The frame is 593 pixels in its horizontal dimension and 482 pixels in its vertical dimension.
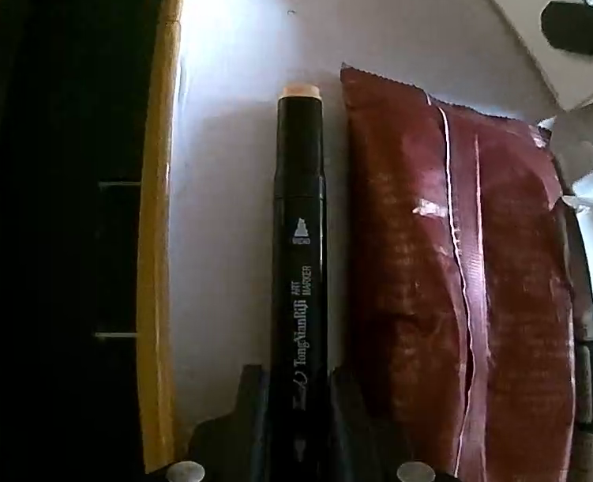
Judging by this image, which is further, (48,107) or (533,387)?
(48,107)

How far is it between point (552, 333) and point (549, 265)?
0.020 metres

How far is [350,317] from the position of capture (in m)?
0.136

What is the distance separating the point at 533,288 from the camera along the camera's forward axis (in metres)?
0.127

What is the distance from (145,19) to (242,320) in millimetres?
107

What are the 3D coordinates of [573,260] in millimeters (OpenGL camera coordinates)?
(83, -5, -130)

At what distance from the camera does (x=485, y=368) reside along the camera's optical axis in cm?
11.8

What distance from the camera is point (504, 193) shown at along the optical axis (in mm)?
138

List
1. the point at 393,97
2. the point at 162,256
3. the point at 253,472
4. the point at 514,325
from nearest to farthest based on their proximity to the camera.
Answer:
the point at 253,472 → the point at 162,256 → the point at 514,325 → the point at 393,97

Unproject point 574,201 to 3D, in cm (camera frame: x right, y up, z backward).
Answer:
(9.0, 1.4, -13.9)

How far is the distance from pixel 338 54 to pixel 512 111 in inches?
2.82

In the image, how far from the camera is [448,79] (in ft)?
0.548

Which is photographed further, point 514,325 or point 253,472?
point 514,325

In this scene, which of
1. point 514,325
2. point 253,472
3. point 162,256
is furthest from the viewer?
point 514,325

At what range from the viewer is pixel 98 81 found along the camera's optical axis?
144 millimetres

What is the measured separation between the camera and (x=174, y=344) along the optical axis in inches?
5.00

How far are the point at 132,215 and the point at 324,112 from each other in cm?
6.8

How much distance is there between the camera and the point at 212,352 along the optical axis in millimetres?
130

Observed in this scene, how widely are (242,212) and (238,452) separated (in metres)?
0.072

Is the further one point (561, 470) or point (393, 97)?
point (393, 97)

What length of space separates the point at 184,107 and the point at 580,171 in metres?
0.139

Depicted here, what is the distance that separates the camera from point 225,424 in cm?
9.6

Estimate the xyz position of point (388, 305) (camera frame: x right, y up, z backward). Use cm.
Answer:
(2.3, -1.6, -12.2)
